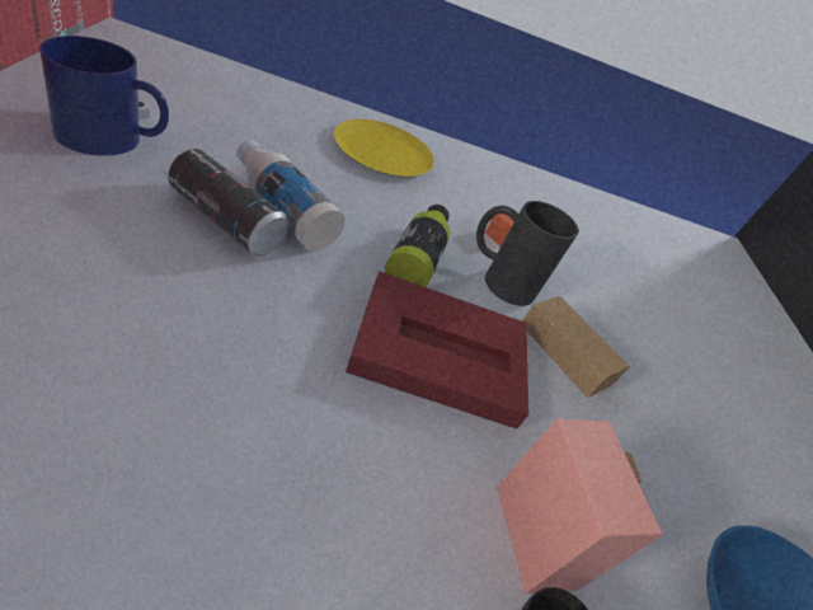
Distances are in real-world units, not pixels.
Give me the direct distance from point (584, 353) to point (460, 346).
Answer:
roughly 134 mm
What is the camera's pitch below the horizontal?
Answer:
roughly 41 degrees
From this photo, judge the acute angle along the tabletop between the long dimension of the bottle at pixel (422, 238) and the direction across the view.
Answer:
roughly 73 degrees
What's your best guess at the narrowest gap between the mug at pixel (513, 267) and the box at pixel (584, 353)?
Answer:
roughly 21 mm
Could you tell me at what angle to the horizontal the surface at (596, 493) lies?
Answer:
roughly 1 degree
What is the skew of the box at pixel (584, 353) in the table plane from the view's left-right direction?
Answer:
roughly 56 degrees
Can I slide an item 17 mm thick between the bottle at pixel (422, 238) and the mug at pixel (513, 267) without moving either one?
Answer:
yes
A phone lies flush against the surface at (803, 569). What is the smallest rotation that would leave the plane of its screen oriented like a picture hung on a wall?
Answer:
roughly 30 degrees
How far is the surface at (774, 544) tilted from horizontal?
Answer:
roughly 61 degrees
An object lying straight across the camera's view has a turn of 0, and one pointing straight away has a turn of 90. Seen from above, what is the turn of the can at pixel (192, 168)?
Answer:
roughly 37 degrees
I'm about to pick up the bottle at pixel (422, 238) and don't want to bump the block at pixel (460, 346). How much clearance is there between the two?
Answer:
roughly 6 mm
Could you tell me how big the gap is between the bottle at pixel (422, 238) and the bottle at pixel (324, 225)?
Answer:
roughly 61 mm
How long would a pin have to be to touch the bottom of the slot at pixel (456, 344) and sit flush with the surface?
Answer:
roughly 11 mm
